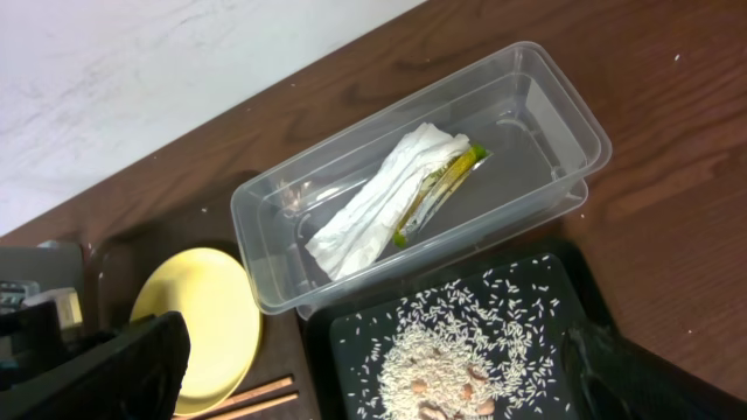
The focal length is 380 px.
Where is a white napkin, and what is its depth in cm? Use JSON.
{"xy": [346, 245], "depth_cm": 40.9}
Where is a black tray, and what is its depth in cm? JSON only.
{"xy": [335, 357], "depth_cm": 40.0}
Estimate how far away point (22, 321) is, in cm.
34.9
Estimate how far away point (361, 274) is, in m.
0.335
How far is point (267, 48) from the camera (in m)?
0.477
